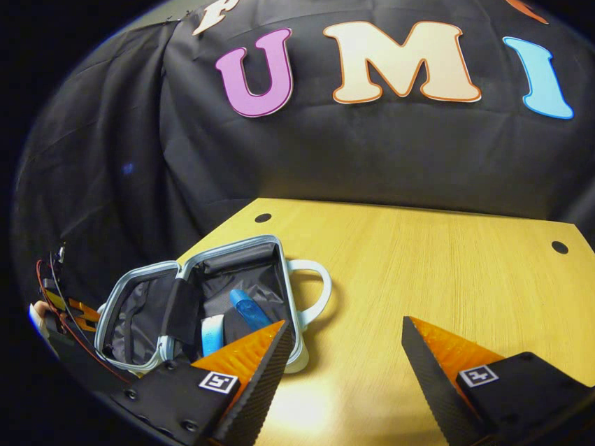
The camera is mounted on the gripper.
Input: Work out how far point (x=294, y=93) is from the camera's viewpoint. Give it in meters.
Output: 0.54
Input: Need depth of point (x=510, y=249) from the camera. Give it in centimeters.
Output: 33
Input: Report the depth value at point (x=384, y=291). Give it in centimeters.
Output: 36
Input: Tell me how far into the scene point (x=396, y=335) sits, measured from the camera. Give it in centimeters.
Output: 28
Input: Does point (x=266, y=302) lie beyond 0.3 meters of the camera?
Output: yes
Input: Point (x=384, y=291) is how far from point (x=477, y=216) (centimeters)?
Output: 39
